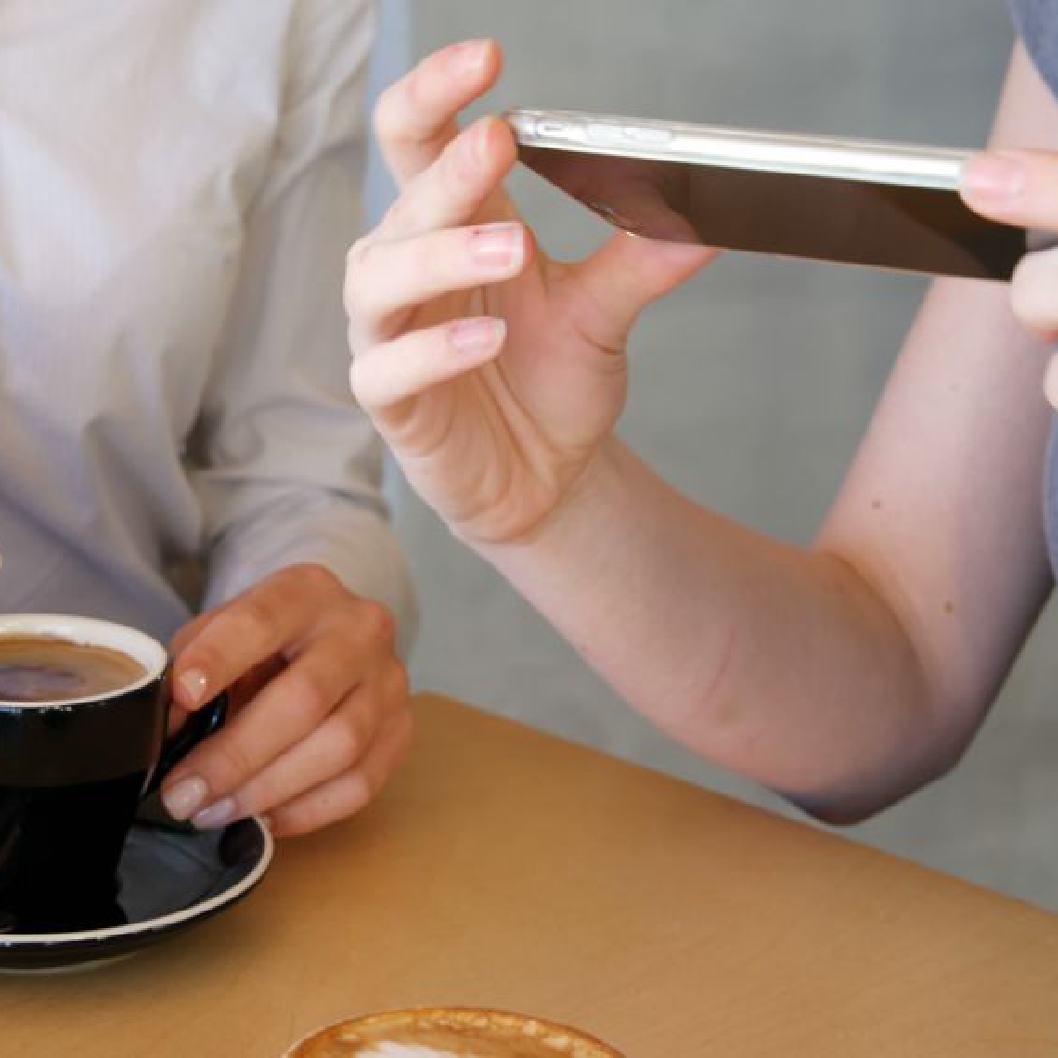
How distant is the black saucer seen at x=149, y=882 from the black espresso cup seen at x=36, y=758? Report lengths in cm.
~7.4 cm
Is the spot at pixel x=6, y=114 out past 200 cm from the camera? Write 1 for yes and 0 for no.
0
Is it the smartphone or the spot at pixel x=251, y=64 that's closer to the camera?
the smartphone
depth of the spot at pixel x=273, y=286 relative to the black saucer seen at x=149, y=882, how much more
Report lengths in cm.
~32.5 cm
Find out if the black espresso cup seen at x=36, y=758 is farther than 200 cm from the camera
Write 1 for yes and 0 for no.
0
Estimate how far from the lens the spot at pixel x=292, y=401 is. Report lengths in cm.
~126.0 cm
